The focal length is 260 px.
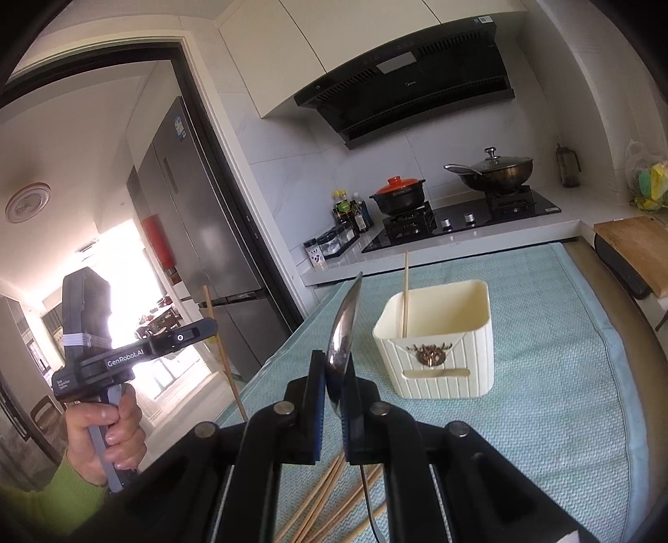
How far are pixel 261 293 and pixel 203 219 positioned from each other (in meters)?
0.473

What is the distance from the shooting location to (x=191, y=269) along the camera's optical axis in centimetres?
142.8

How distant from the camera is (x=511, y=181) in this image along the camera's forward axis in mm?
655

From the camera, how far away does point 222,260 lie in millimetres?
1185

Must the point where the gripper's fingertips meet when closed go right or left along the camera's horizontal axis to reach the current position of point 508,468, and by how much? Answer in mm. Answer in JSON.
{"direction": "right", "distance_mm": 48}

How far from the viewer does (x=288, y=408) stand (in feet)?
0.243

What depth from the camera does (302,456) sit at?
0.063 m

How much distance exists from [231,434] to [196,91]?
3.934 feet

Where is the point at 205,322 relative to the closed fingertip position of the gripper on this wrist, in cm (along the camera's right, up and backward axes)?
(-11.9, 0.5, -9.3)

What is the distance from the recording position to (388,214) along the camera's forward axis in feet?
3.360

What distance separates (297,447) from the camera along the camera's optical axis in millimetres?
65

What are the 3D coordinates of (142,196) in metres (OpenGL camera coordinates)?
(-1.753, 0.864, -1.818)

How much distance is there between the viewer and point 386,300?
687 mm

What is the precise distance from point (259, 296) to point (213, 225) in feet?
1.317

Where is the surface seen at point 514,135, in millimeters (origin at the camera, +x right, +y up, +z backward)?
(854, 711, -790)

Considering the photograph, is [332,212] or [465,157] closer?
[465,157]

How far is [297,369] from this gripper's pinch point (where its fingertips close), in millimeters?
470

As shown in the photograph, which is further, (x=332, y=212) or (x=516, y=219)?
(x=332, y=212)

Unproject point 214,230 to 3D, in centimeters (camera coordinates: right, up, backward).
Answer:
(-54.6, 27.7, -110.3)

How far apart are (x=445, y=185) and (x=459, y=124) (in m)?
0.326

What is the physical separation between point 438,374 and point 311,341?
401 millimetres

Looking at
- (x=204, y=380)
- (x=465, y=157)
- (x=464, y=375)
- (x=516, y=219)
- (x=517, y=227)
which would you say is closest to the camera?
(x=464, y=375)

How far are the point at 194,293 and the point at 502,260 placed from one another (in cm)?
170.6

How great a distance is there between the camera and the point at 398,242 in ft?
2.976

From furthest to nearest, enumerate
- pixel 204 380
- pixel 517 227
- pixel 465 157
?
pixel 204 380 > pixel 465 157 > pixel 517 227

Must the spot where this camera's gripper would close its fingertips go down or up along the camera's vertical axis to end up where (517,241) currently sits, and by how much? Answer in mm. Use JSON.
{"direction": "up", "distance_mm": 172}

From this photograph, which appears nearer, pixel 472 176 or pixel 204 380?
pixel 472 176
